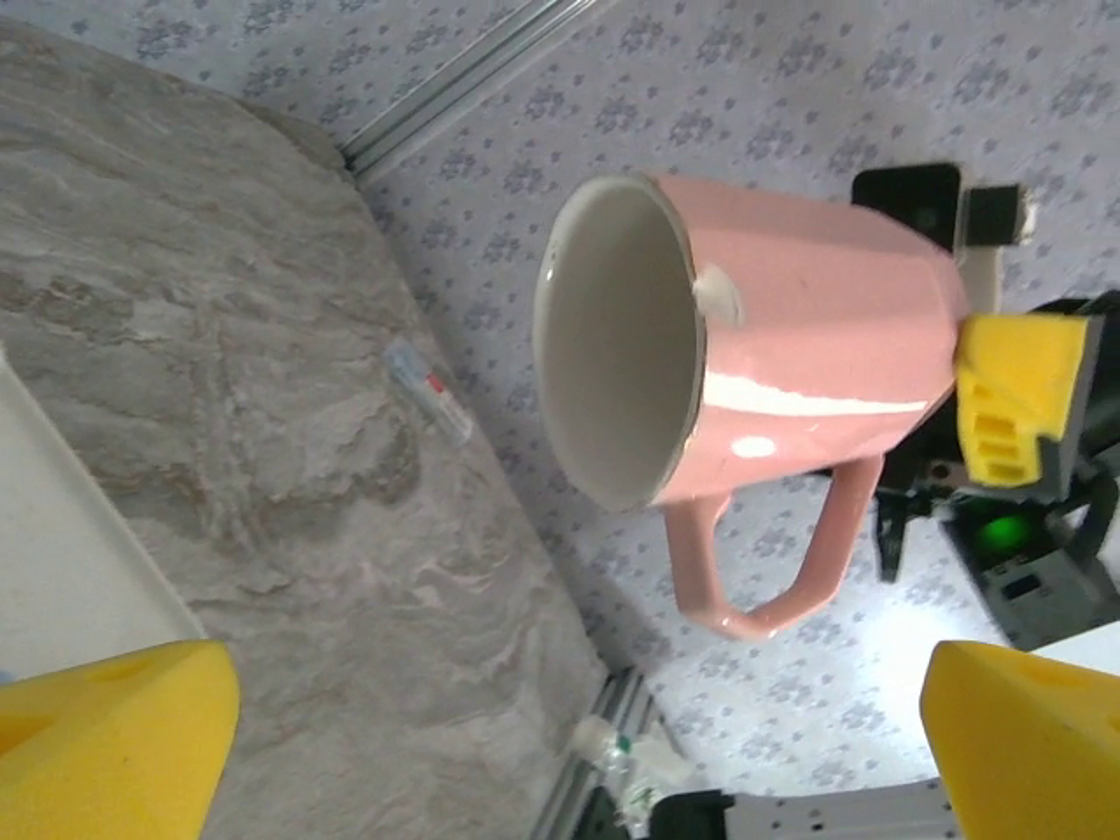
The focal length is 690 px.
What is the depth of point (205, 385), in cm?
47.3
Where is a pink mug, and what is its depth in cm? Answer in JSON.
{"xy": [732, 336], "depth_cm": 14.0}
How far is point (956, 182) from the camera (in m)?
0.256
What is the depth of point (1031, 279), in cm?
68.4
